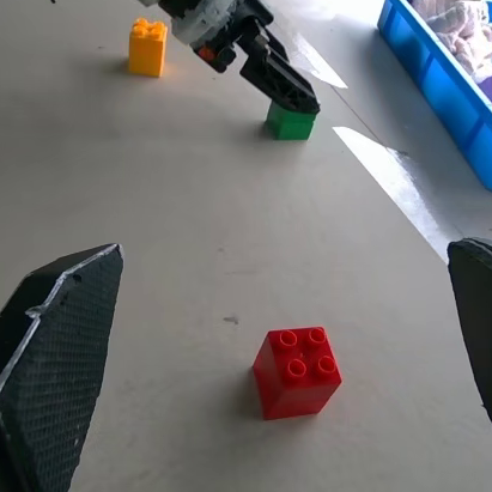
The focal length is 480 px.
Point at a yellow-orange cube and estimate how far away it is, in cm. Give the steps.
Pixel: (147, 44)
Opposite edges: (144, 76), (149, 21)
Span in the image = √((149 − 144)² + (76 − 21)²) = 55 px
Actual span ≈ 4.6 cm
Distance = focal length × actual span / span in the image = 480 × 4.6 / 55 = 40.1 cm
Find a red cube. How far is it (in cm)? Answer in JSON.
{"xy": [298, 370], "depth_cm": 21.6}
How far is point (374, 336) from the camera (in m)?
0.27
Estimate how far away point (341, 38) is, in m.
0.58
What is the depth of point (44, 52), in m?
0.42
